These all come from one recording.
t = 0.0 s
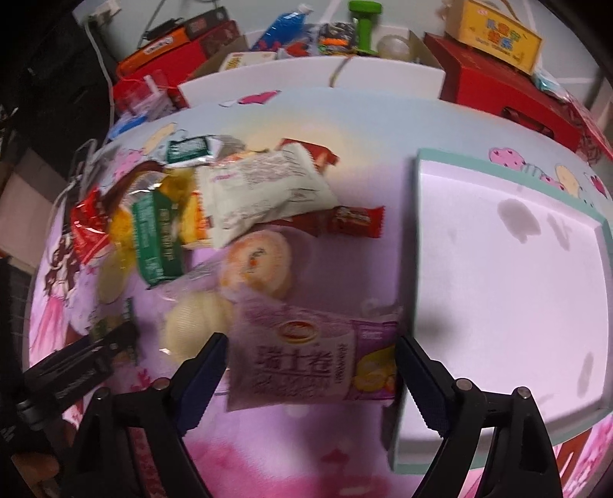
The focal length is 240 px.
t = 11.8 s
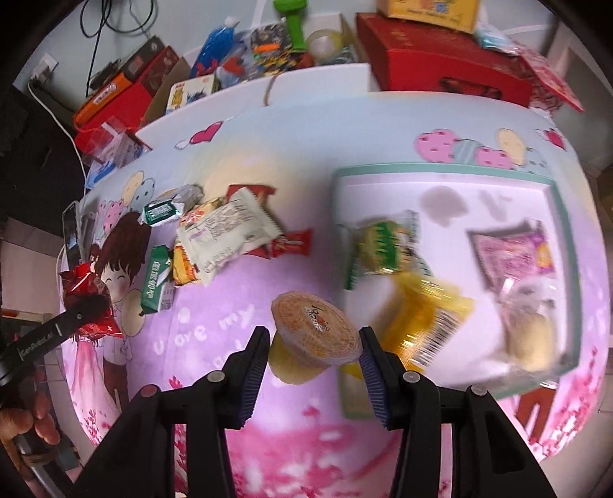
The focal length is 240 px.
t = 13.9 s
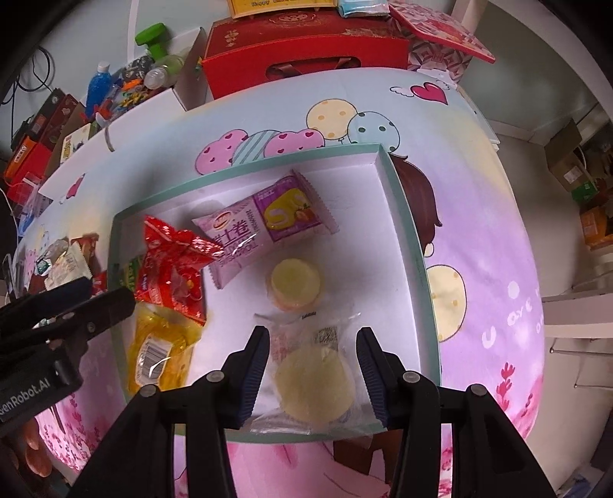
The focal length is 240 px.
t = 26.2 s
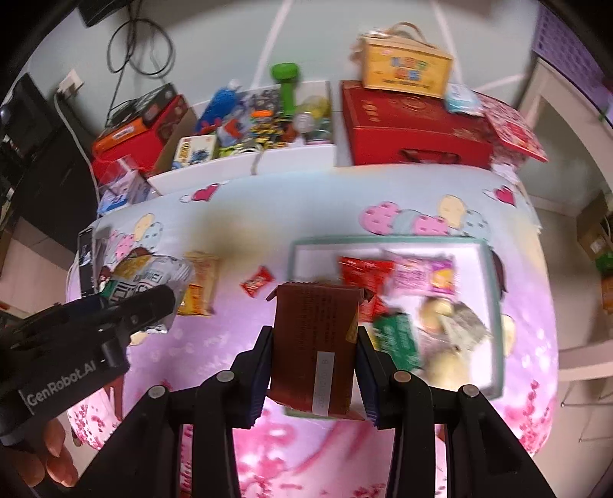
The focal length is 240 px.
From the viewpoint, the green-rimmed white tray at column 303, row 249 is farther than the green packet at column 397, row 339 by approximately 8.7cm.
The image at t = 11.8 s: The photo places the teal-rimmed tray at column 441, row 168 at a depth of 19.5cm.
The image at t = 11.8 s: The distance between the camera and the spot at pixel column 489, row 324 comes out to 17.7cm.
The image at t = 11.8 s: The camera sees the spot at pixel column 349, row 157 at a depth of 23.9cm.
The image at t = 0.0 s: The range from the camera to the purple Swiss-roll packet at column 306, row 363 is 10.0cm.
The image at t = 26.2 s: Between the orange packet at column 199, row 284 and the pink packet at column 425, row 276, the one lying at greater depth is the orange packet.
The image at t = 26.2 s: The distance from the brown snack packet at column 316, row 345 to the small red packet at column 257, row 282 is 23.8cm.
